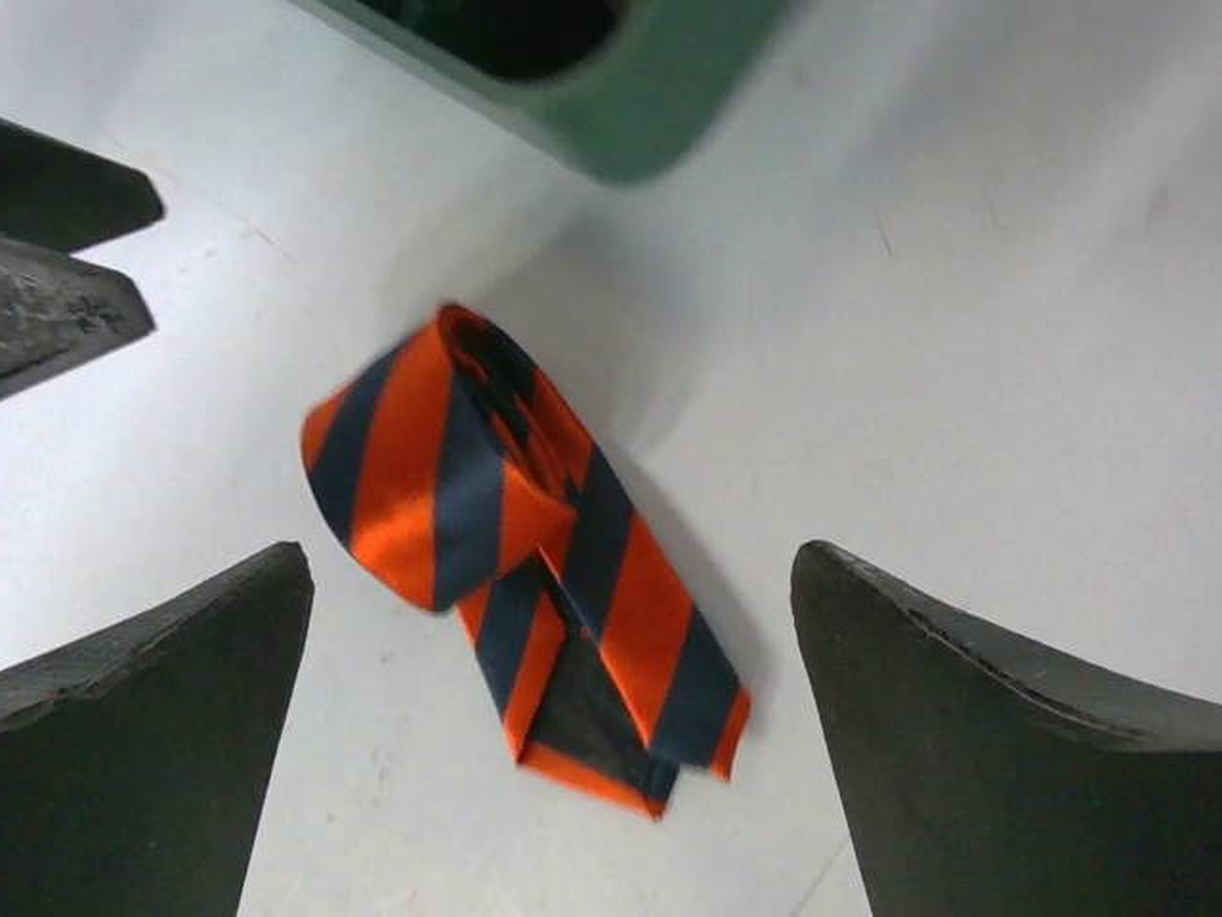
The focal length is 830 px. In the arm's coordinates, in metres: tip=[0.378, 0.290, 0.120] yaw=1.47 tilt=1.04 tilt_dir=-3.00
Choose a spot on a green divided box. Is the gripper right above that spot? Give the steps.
Green divided box: at (600, 75)
Going straight down, the gripper lands at: (689, 554)
Gap right in the image ≈ 0.003 m
Gap up in the image ≈ 0.109 m
Image right, in the arm's axes = (cos(yaw), sin(yaw)) = (cos(1.47), sin(1.47)) = (0.101, 0.995)
Image up, in the arm's axes = (-sin(yaw), cos(yaw)) = (-0.995, 0.101)
Move = gap right × image right + gap up × image up = 0.003 × (0.101, 0.995) + 0.109 × (-0.995, 0.101) = (-0.108, 0.014) m
Goal = tip + move = (0.378, 0.290) + (-0.108, 0.014) = (0.270, 0.304) m
Distance to move = √((-0.108)² + 0.014²) = 0.109 m
Lined up (within 0.02 m)? 0.109 ≥ 0.02, so no
